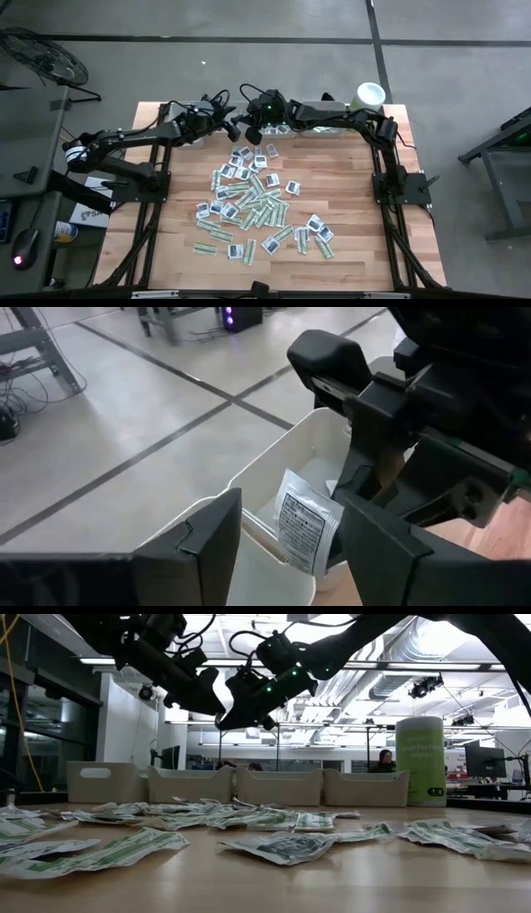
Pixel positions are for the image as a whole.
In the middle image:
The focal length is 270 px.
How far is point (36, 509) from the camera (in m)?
1.48
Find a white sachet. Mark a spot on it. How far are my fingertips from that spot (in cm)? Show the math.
Where the fingertips would meet: at (291, 505), depth ≈ 11.0 cm
White sachet: at (303, 525), depth ≈ 10.9 cm
Forward = object depth − fingertip depth = 10.9 − 11.0 = -0.1 cm
Right of the fingertips ≈ 0.4 cm
Down from the fingertips ≈ 0.8 cm
Straight-line distance = √(forward² + right² + down²) = √((-0.1)² + 0.4² + 0.8²) = 0.9 cm
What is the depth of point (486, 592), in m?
0.04
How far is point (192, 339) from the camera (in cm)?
329.1
